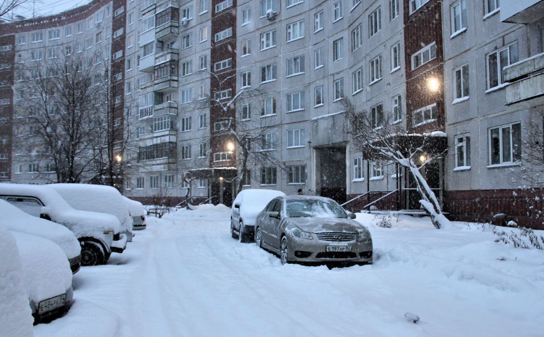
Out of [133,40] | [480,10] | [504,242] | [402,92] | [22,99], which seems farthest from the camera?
[133,40]

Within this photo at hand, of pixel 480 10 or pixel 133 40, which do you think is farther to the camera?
pixel 133 40

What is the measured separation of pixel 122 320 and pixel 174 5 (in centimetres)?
4917

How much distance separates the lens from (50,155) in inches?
1014

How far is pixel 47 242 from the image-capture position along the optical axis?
18.4ft

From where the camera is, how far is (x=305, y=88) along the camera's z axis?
120ft

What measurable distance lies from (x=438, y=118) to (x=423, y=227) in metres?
6.77

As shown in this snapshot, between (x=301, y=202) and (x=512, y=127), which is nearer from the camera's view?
(x=301, y=202)

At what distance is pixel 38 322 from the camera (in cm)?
490

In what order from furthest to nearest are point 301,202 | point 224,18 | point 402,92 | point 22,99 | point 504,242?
point 224,18 → point 22,99 → point 402,92 → point 301,202 → point 504,242

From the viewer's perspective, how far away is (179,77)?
49183mm

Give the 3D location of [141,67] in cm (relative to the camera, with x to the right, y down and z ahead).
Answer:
(-1509, -1170, 5254)

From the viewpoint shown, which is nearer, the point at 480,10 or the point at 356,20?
the point at 480,10

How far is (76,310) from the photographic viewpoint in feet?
18.1

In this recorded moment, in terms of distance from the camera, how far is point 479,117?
18322mm

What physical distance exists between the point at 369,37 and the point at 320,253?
22.4 meters

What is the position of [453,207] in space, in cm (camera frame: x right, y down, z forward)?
(788, 170, 1958)

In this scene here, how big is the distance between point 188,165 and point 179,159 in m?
1.07

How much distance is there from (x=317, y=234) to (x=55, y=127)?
2047 centimetres

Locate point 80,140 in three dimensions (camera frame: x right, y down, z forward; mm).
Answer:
(-10311, -1523, 24528)

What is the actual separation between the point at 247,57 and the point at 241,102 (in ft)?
14.3

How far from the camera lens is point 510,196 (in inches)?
644

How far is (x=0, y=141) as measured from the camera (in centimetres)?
2676
